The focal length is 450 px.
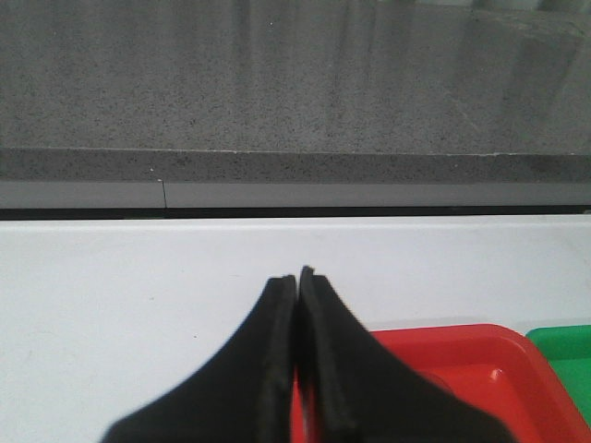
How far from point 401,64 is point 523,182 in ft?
0.948

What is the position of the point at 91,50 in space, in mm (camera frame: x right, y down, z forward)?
(-300, -221, 670)

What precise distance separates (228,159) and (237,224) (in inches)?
3.51

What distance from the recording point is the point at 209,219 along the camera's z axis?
54.4 cm

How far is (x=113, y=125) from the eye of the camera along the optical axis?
1.664 ft

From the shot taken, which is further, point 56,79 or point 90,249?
point 56,79

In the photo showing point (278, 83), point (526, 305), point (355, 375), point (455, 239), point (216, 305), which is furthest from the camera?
point (278, 83)

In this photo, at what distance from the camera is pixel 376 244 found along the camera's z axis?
0.533m

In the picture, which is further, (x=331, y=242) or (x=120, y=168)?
(x=331, y=242)

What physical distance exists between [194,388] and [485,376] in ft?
1.336

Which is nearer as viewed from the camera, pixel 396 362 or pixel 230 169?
pixel 396 362

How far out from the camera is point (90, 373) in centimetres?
38.1

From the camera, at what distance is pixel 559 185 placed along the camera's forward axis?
575mm

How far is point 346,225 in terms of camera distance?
0.555 meters

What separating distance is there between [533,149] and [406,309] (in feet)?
0.835

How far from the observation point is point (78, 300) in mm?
437

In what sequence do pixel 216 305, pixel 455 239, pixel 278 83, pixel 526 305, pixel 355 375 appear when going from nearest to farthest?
1. pixel 355 375
2. pixel 216 305
3. pixel 526 305
4. pixel 455 239
5. pixel 278 83

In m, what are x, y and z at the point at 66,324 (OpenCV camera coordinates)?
(-0.210, 0.112, 0.416)

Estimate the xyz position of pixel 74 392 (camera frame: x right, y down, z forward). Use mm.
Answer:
(-178, 154, 367)

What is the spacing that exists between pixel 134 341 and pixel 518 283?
401 mm

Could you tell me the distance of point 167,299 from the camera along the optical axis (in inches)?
17.59

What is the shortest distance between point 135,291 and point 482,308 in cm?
35.2

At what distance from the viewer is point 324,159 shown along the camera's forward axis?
503 millimetres
